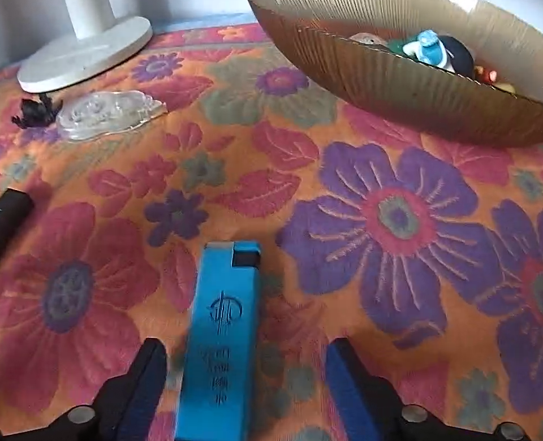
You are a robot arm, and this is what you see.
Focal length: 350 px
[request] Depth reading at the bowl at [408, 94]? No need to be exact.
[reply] 15 centimeters.
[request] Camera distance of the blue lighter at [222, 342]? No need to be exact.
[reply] 11 centimeters.
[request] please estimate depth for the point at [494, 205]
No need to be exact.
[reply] 17 centimeters.
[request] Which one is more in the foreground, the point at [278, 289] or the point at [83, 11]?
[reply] The point at [278, 289].
